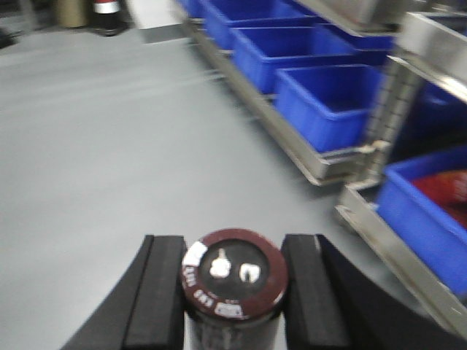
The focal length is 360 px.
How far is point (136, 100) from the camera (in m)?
2.054
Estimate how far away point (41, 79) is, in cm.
219.1
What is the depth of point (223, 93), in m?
2.117
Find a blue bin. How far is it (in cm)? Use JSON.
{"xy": [318, 105], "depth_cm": 119.3}
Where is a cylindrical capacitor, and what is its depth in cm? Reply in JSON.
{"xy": [234, 271], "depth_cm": 11.2}
